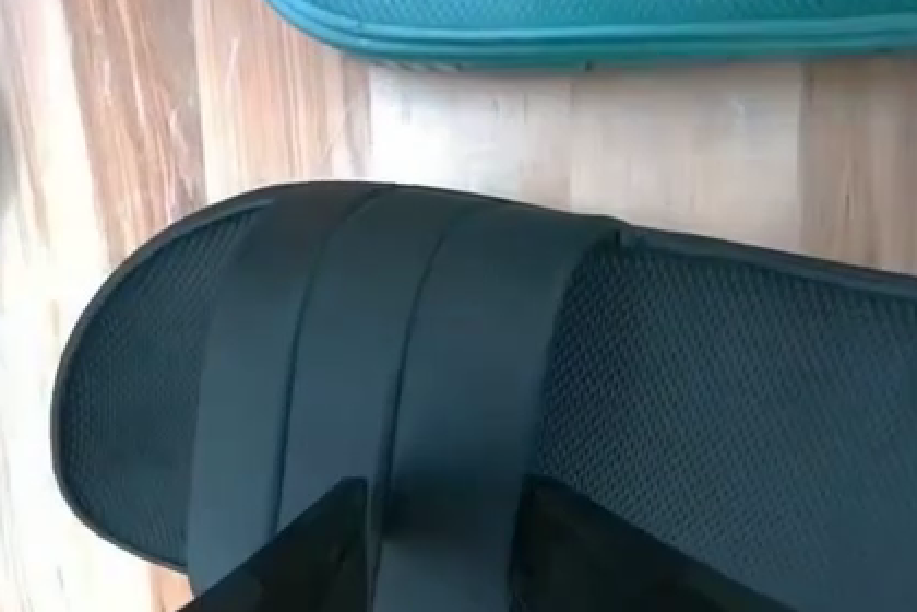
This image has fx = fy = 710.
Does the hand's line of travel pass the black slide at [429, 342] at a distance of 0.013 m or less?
No.
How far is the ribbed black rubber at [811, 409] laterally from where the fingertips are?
Right: 0.067 m.
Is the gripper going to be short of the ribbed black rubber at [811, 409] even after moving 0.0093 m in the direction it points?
Yes.
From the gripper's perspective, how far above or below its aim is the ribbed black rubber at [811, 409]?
Up: 0.008 m.
